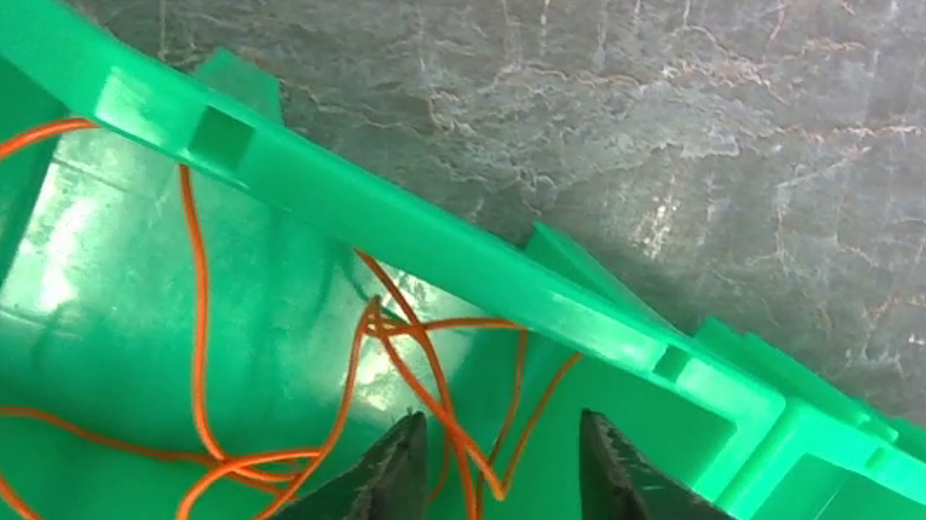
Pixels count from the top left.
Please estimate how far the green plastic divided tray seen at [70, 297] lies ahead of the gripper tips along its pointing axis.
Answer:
0.036 m
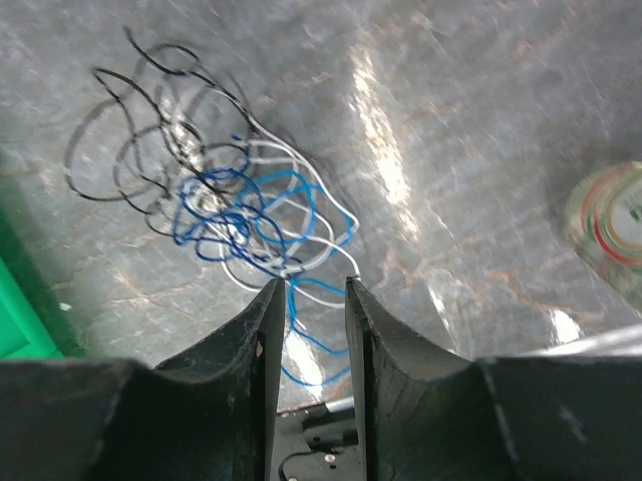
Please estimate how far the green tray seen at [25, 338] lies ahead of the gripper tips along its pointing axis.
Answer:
0.024 m
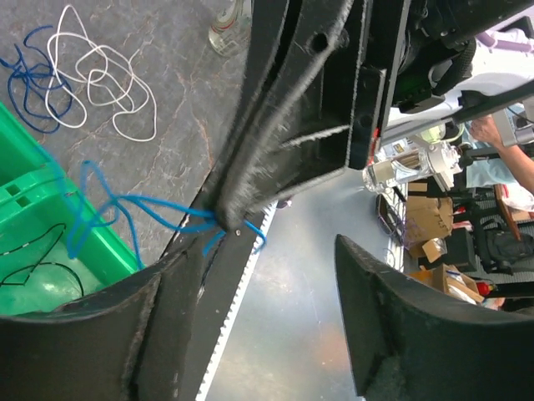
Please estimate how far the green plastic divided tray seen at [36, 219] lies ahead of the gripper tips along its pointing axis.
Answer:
0.096 m
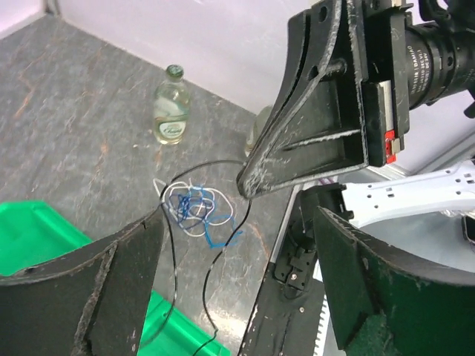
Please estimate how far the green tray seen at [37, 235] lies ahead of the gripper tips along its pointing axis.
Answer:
0.138 m
